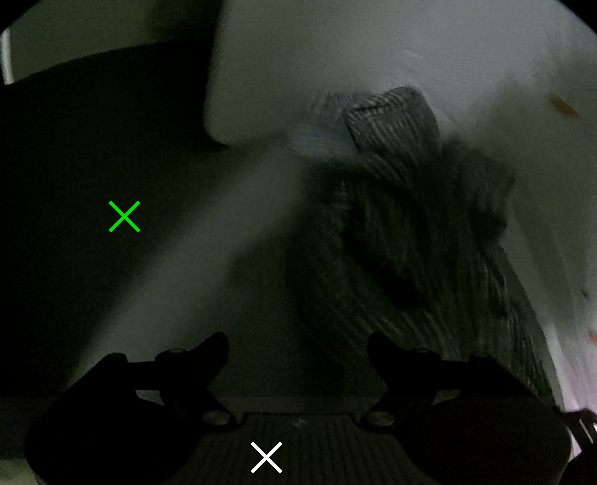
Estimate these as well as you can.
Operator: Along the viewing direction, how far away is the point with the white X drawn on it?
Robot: About 4.8 cm from the camera.
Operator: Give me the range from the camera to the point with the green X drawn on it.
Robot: It's roughly 22.2 cm from the lens.
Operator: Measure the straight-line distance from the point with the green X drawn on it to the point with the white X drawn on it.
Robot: Best guess: 24.9 cm.
